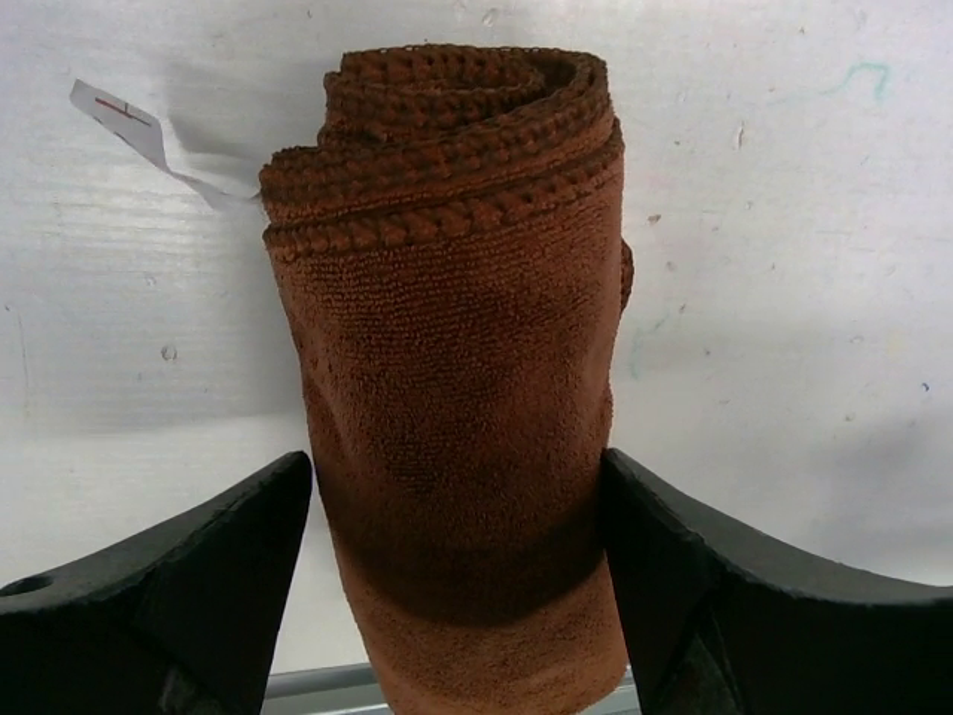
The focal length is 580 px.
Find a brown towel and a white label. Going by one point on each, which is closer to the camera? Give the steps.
Brown towel: pixel (451, 259), depth ≈ 8.9 cm
White label: pixel (134, 125), depth ≈ 12.3 cm
Comparison: 8.9 < 12.3
Answer: brown towel
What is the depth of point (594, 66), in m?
0.103
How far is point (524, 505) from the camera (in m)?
0.114
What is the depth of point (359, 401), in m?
0.104
